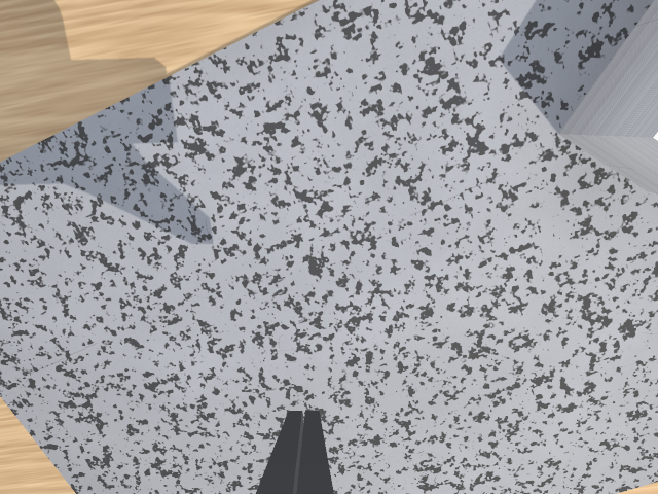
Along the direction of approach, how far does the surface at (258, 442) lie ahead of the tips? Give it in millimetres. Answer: 72
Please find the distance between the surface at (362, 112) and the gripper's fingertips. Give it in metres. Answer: 0.111
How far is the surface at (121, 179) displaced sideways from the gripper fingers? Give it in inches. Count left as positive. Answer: +3.1
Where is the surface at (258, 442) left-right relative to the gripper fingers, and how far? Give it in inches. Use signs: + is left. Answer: +1.2
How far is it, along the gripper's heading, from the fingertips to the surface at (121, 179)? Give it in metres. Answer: 0.074
